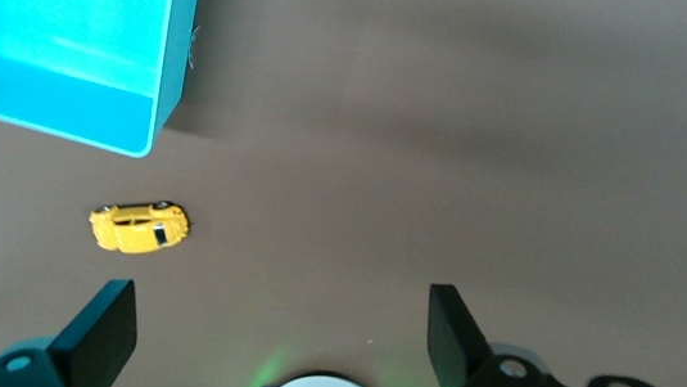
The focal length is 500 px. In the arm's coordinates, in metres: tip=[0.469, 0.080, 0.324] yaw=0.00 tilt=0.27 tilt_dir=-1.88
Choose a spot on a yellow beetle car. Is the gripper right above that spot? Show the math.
Yellow beetle car: pixel (129, 228)
Going straight down, the gripper lands at: (332, 71)
Offset right in the image ~ -0.216 m
Offset up in the image ~ -0.165 m
Image right, in the arm's axes = (cos(yaw), sin(yaw)) = (cos(0.00), sin(0.00)) = (1.000, 0.000)
Image up, in the arm's axes = (-sin(yaw), cos(yaw)) = (0.000, 1.000)
Move = offset right * image right + offset up * image up = -0.216 * (1.000, 0.000) + (-0.165) * (0.000, 1.000) = (-0.216, -0.165) m
Target = tip + move = (0.469, 0.080) + (-0.216, -0.165) = (0.253, -0.085) m
Distance to move = sqrt((-0.216)**2 + (-0.165)**2) = 0.272 m
Lined up (within 0.02 m)? 0.272 >= 0.02, so no
